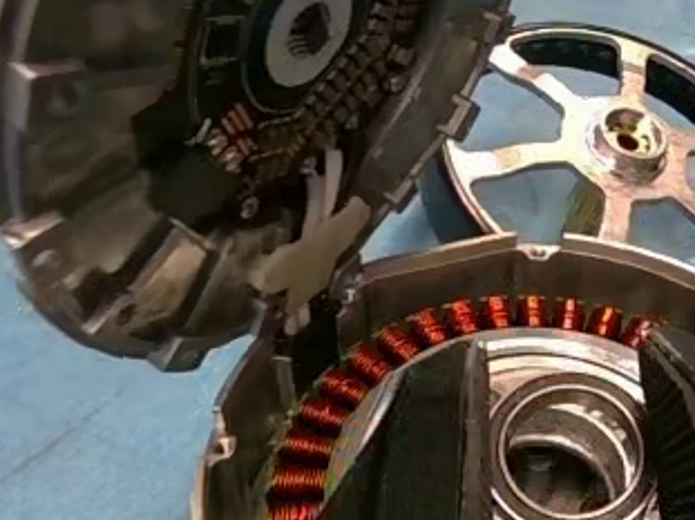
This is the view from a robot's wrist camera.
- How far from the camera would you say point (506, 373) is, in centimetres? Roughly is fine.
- 13 cm.
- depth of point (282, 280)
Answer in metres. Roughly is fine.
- 0.13 m.
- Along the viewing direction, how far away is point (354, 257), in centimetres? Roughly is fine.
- 14 cm.
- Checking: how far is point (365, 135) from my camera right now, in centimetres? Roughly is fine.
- 14 cm.
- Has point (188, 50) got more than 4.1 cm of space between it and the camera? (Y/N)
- Y.
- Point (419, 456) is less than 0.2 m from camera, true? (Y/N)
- Y.
